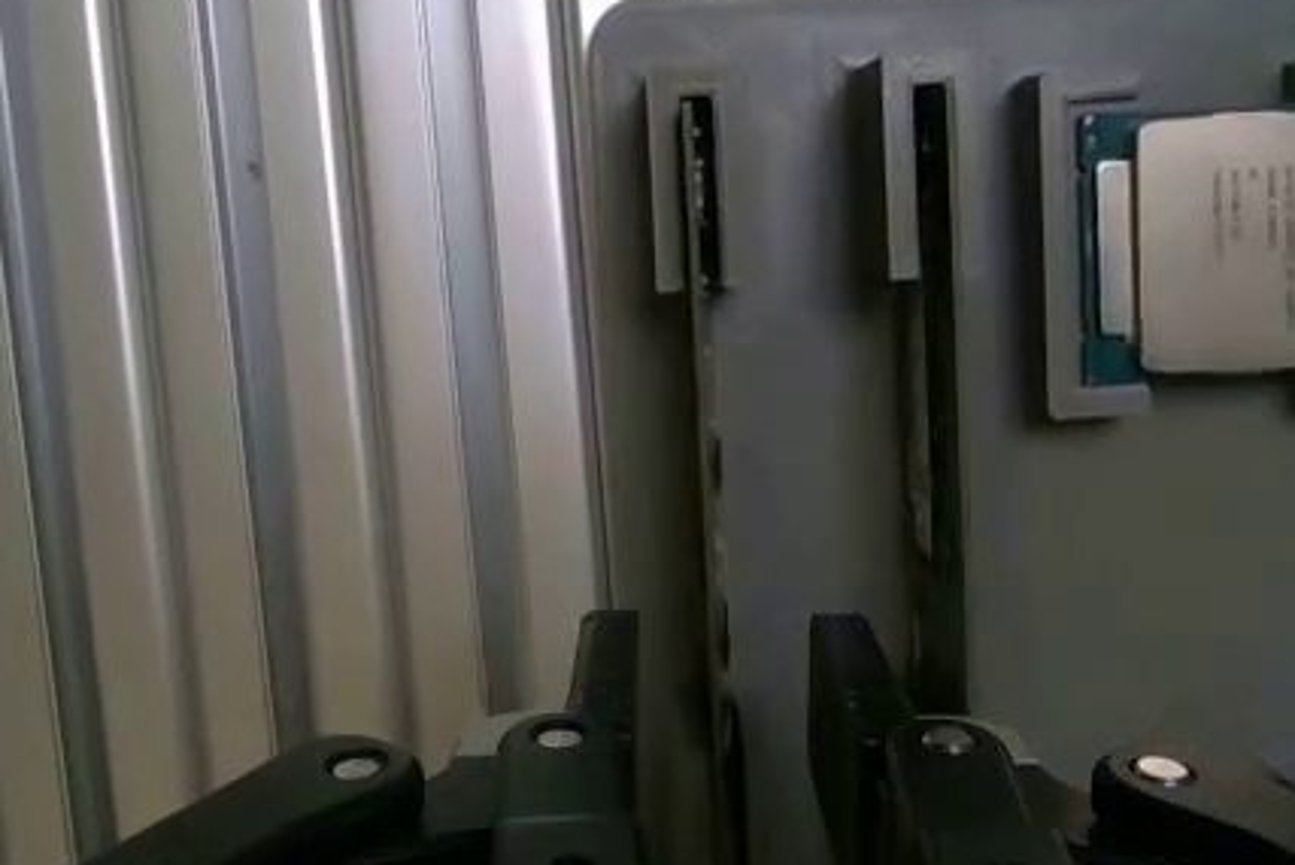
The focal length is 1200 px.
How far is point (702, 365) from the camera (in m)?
0.185
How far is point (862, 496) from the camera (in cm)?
21.1
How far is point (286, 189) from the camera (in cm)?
21.6
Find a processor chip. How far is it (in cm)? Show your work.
Position in the image: (1254, 271)
Edge pixels: (1253, 114), (1258, 369)
Apparent size = √((1258 − 1253)² + (369 − 114)²) = 255 px
Real size ≈ 4.2 cm
Depth = focal length × real size ÷ apparent size = 1200 × 4.2 ÷ 255 = 19.8 cm
